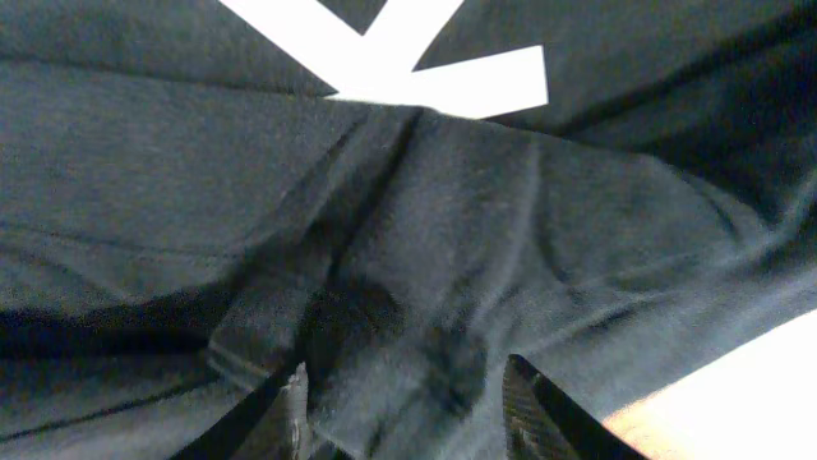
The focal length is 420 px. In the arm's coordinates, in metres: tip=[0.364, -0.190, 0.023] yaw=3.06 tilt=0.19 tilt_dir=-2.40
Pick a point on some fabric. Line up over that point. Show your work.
Fabric: at (396, 243)
Spot straight below the gripper: (394, 316)
Gap right in the image ≈ 0.001 m
Gap up in the image ≈ 0.022 m
Image right, in the arm's axes = (cos(yaw), sin(yaw)) = (cos(3.06), sin(3.06)) = (-0.997, 0.082)
Image up, in the arm's axes = (-sin(yaw), cos(yaw)) = (-0.082, -0.997)
Move = gap right * image right + gap up * image up = 0.001 * (-0.997, 0.082) + 0.022 * (-0.082, -0.997) = (-0.003, -0.022) m
Goal = tip + move = (0.364, -0.190) + (-0.003, -0.022) = (0.361, -0.212) m
Distance to move = sqrt((-0.003)^2 + (-0.022)^2) = 0.022 m
Already lined up (within 0.02 m)? 0.022 >= 0.02, so no
